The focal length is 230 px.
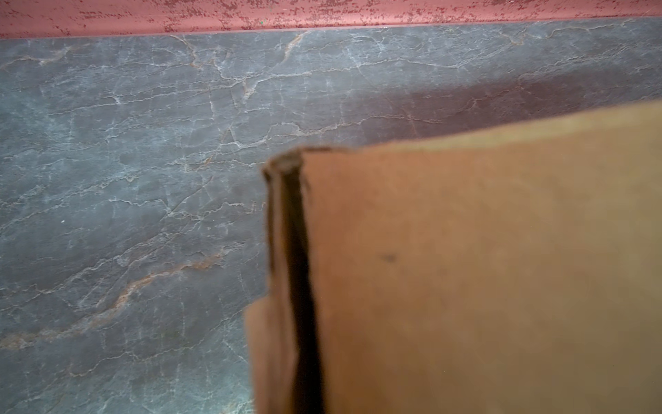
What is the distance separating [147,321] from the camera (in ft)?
0.567

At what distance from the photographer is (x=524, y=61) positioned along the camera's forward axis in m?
0.251

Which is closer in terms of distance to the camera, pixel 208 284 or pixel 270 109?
pixel 208 284

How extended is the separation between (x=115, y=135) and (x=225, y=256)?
0.558 feet

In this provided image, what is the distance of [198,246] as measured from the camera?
0.625 ft

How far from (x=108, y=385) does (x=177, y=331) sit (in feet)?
0.169

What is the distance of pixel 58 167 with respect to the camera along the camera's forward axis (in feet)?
0.717

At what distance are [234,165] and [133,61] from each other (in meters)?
0.185

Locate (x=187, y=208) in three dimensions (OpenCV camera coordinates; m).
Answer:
(-0.122, 0.003, 0.202)

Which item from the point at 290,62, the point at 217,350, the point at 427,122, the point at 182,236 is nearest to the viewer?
the point at 217,350

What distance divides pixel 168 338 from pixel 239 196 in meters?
0.110

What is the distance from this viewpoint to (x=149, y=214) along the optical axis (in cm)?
20.1

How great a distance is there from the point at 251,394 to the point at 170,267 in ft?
0.355

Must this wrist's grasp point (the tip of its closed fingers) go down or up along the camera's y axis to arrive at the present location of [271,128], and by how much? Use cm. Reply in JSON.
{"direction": "up", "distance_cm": 12.1}

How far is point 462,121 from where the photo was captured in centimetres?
22.6

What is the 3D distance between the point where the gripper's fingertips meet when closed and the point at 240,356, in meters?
0.105

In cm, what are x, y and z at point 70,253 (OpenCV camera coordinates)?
(-21.2, 3.7, 19.1)

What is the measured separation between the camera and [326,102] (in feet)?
0.780

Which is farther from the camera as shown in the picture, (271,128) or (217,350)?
(271,128)

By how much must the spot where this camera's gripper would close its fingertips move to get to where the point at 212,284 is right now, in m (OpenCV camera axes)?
(-0.090, 0.007, 0.085)

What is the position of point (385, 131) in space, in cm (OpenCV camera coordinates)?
(5.5, -6.6, 22.4)

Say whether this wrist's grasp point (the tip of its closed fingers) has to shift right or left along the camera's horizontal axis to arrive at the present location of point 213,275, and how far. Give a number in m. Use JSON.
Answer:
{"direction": "left", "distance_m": 0.090}

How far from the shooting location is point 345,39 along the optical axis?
267 mm

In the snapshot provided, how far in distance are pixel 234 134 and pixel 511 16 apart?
0.364 m

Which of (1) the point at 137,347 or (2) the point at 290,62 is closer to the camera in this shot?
(1) the point at 137,347

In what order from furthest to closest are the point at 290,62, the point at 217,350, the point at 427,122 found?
the point at 290,62 > the point at 427,122 > the point at 217,350

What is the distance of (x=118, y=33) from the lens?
0.954 feet
